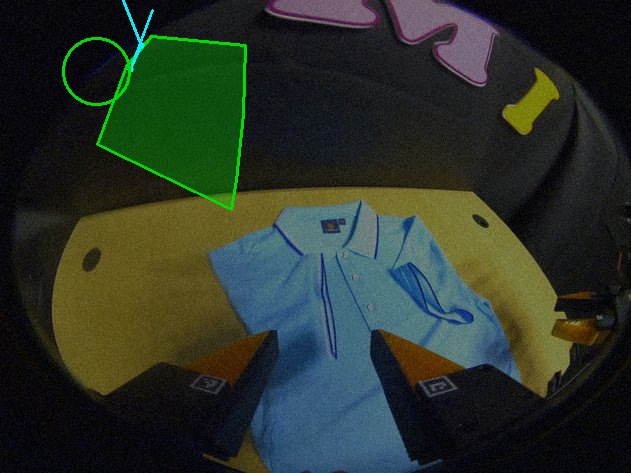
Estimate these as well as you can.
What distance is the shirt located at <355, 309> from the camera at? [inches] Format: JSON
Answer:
{"result_in": 9.1}
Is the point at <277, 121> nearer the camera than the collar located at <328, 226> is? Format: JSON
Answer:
{"result": true}
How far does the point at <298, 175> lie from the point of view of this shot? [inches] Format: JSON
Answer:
{"result_in": 13.8}
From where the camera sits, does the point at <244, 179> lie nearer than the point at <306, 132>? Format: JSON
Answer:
{"result": false}
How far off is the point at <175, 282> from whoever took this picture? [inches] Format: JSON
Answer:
{"result_in": 8.9}
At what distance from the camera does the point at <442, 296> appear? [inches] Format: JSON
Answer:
{"result_in": 9.5}
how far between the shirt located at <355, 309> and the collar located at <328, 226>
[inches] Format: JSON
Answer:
{"result_in": 6.1}
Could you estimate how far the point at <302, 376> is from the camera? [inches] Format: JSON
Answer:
{"result_in": 6.4}
